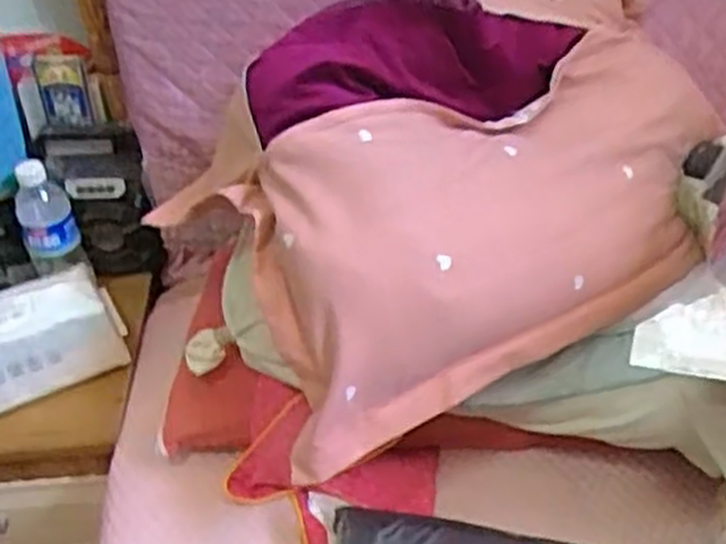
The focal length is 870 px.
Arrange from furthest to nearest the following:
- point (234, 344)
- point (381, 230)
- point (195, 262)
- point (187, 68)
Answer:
point (195, 262) > point (187, 68) > point (234, 344) > point (381, 230)

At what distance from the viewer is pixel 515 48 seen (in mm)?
902

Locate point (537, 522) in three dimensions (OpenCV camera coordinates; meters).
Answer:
(0.188, 0.269, 0.910)

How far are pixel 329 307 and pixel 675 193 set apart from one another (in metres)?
0.427

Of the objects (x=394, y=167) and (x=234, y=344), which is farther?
(x=234, y=344)

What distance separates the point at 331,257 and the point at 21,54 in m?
0.598

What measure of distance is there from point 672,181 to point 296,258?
431 millimetres

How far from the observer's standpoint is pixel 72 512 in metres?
1.158

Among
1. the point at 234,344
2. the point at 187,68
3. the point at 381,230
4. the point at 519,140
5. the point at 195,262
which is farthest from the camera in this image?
the point at 195,262

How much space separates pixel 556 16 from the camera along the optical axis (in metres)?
0.992

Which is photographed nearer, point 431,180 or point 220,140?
point 431,180

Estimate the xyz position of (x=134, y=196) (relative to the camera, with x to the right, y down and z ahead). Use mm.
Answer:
(-299, -99, 1194)

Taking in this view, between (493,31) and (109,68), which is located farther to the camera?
(109,68)

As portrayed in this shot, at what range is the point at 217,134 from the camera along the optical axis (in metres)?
1.099

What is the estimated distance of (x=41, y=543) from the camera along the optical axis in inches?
48.02

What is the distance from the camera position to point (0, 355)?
1.042 metres

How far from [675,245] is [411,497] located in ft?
1.292

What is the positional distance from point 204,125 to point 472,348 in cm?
49.7

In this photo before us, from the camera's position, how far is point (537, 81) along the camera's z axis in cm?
92.7

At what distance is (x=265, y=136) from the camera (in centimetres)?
84.3

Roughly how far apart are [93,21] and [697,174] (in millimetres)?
738

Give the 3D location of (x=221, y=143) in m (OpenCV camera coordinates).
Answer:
(-0.171, -0.157, 1.096)

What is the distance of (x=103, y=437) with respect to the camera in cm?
106.3
